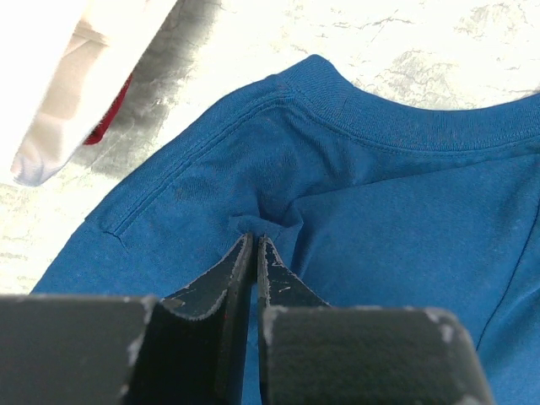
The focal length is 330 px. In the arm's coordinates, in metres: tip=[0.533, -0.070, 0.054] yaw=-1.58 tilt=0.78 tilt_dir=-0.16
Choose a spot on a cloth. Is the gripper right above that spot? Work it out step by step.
Cloth: pixel (394, 204)
Where the gripper would land: (251, 235)
Error right in the picture ≈ 0.081 m
Error up in the picture ≈ 0.015 m
Picture right, in the arm's axes = (cos(yaw), sin(yaw)) = (cos(-1.58), sin(-1.58)) = (-0.009, -1.000)
Picture up, in the arm's axes = (-sin(yaw), cos(yaw)) = (1.000, -0.009)
Move = error right · picture right + error up · picture up = 0.081 · (-0.009, -1.000) + 0.015 · (1.000, -0.009) = (0.014, -0.081) m
Goal = tip + move = (0.533, -0.070) + (0.014, -0.081) = (0.547, -0.151) m
Length of the move = √(0.014² + (-0.081)²) = 0.082 m
Lined up (within 0.02 m)? 0.082 ≥ 0.02, so no
